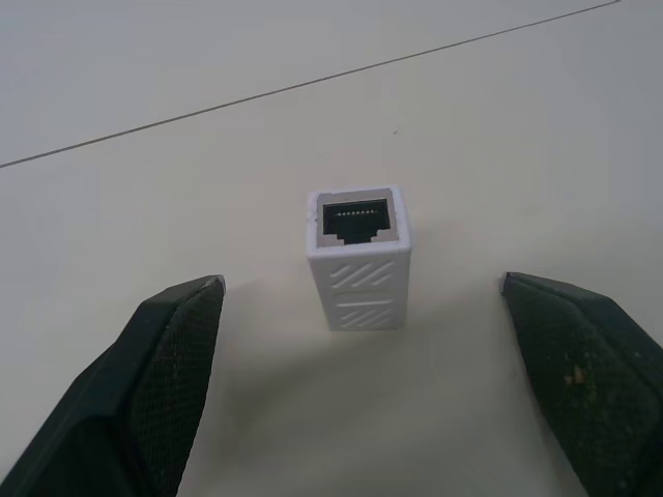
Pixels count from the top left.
**Question:** Give the 3D distance separating the spot at [352, 262] and the spot at [459, 53]. Use cm. A rough figure will do. Return JSON.
**Answer:** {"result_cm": 14}

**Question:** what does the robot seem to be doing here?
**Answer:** lining up to grasp a small white connector

**Question:** From the camera, how far is the spot at [153, 128]? Use cm. A rough figure will do. Return JSON.
**Answer:** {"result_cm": 17}

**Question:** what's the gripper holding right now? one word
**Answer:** nothing

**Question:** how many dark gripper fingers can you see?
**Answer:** two of them

